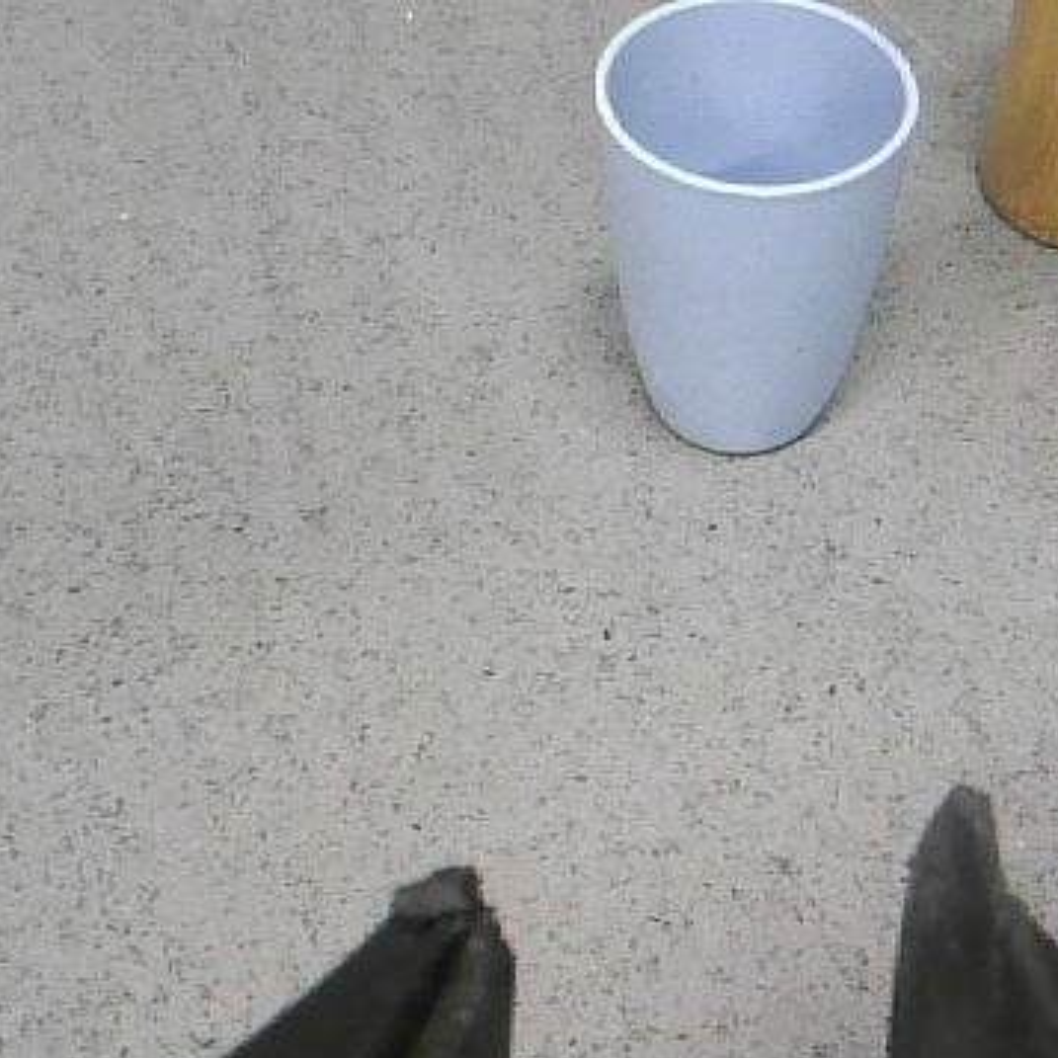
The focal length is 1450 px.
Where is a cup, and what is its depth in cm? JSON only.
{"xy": [757, 117], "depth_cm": 39.8}
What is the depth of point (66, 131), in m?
0.501
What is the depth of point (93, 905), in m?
0.343
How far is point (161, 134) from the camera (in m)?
0.501
